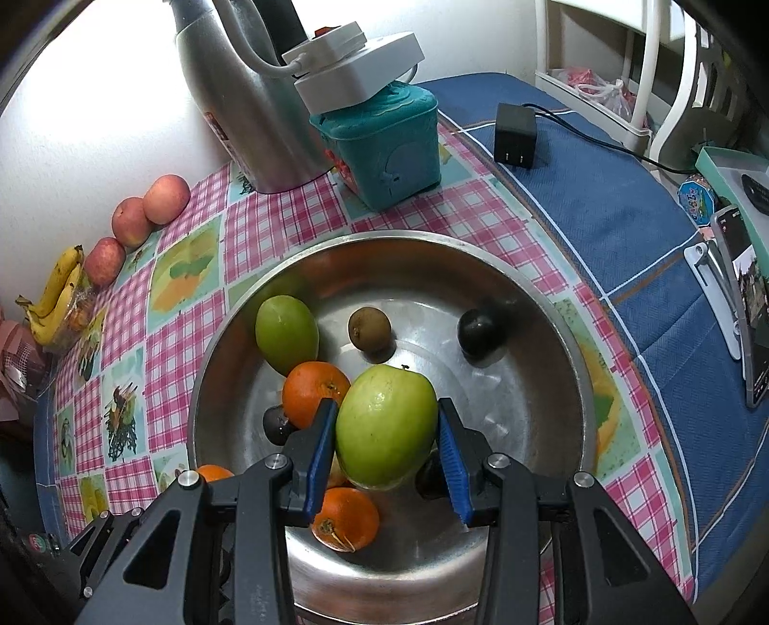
Moving sideways, through which edge could the metal bowl at pixel (529, 398) leave the frame after the shorter trip: left or right?
[1] right
[2] left
Answer:
1
If you number the objects in this photo along a horizontal line so that the orange at pixel (313, 381) gets a smaller number than the black charger, do you start counting from the right or left?
[1] left
[2] right
Answer:
1
If the column index for the black charger were accidentally copied from the green apple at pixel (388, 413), would it be too large or too small, with columns numbered left to right?
[1] too large
[2] too small
Answer:
2
If a sonar at the camera pinged, whose echo would come back first, the orange at pixel (313, 381) or the green apple?
[1] the green apple
[2] the orange
Answer:
1
Reading the image from its top edge downward, does the orange at pixel (313, 381) come after the black charger?
[1] no
[2] yes
Answer:
2
If a photographer sorted just the green apple and the orange at pixel (313, 381) into near and far layers, would the orange at pixel (313, 381) go in the foreground or the background?
[1] the background
[2] the foreground
Answer:
1
